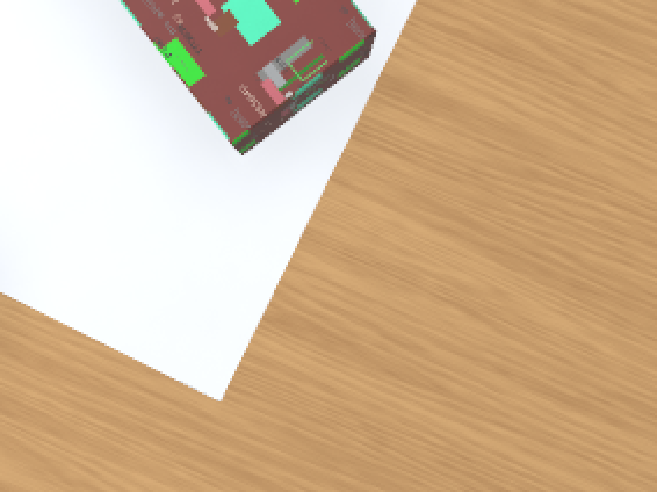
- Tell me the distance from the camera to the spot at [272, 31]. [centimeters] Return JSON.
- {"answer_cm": 51.4}
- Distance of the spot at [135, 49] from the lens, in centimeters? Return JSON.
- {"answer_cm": 59.0}
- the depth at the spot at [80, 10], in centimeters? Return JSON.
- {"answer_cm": 58.9}
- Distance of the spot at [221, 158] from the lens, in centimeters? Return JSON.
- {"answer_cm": 59.1}
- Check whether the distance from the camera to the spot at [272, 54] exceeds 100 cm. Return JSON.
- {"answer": false}
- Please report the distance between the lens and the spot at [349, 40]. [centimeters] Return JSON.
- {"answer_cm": 51.4}
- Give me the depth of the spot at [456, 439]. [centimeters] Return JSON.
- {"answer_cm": 59.3}
